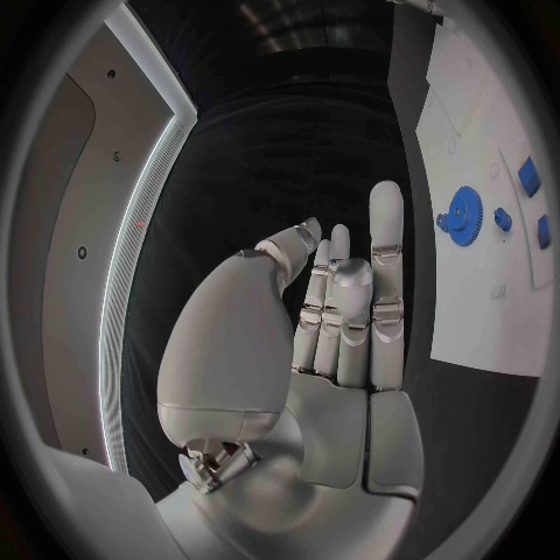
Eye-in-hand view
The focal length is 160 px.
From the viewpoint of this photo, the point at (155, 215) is 1069 millimeters away.
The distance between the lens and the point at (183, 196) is 955 millimeters.
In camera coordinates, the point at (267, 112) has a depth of 852 millimeters.
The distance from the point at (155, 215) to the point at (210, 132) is 733 millimeters.
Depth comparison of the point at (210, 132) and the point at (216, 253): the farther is the point at (210, 132).
